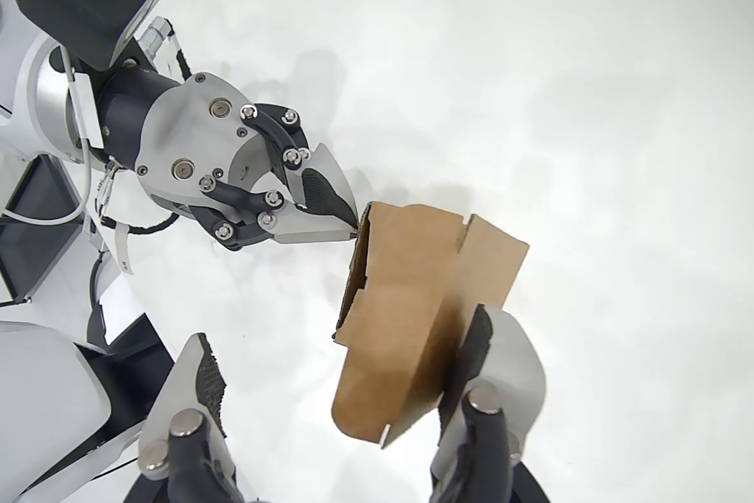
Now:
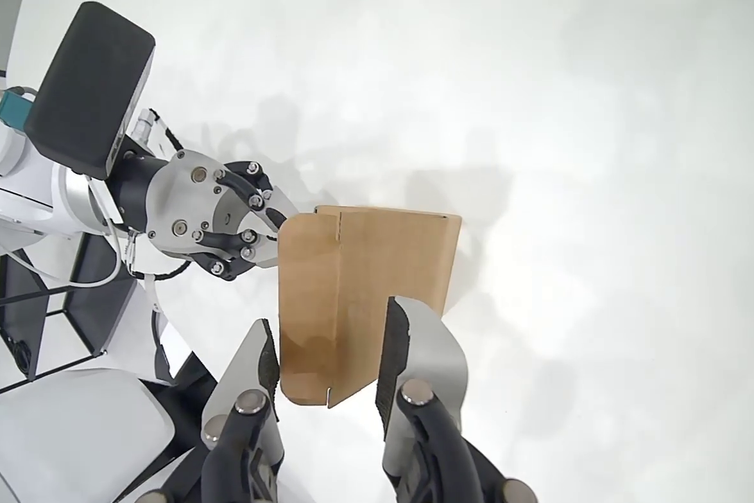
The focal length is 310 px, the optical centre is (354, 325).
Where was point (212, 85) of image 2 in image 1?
[245, 19]
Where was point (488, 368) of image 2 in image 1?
hidden
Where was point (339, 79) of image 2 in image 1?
[403, 54]
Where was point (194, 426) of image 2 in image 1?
[130, 407]
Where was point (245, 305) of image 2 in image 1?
[232, 285]
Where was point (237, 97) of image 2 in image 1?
[272, 40]
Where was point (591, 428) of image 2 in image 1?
[581, 474]
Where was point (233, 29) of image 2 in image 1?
out of view
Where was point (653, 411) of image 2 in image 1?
[642, 465]
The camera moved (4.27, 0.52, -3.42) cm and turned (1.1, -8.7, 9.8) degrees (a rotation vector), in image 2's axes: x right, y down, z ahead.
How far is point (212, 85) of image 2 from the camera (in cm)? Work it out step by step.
Match in image 1: (245, 19)
Lens distortion: too large to triangulate
Depth by eye ≈ 27.1 cm
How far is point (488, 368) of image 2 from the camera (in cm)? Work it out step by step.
Match in image 1: hidden, so can't triangulate
Depth by eye ≈ 25.5 cm
